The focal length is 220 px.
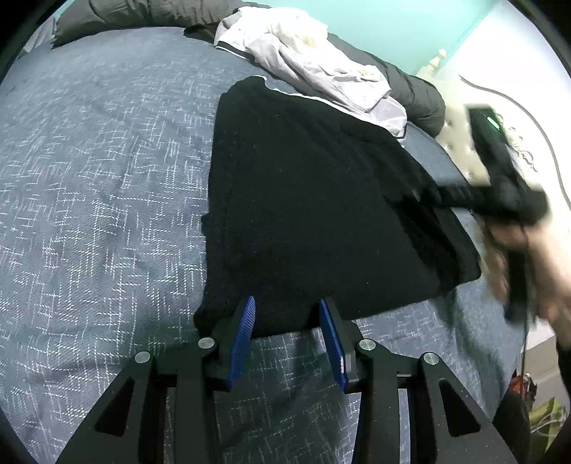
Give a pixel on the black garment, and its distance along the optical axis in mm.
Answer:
(321, 207), 179 mm

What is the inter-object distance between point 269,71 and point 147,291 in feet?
1.559

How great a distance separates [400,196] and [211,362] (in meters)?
0.268

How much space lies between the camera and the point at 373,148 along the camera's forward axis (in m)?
0.281

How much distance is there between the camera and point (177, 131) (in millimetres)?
158

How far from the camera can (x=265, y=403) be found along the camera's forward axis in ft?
0.312

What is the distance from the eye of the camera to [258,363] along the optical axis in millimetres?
108

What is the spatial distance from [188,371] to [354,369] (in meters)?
0.058

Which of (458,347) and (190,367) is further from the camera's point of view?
(458,347)

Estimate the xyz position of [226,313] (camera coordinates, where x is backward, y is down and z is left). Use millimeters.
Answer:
(-114, 39, 33)

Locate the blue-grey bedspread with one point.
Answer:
[99,185]

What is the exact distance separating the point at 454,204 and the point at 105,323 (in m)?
0.331

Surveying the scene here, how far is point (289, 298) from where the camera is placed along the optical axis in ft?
0.435

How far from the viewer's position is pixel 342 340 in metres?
0.081

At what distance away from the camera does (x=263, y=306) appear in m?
0.124

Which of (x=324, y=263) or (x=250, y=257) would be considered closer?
(x=250, y=257)

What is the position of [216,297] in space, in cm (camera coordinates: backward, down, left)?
(-11.6, 3.1, 3.9)

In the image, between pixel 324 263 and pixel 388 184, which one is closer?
pixel 324 263

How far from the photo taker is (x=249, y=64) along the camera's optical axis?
0.347 m
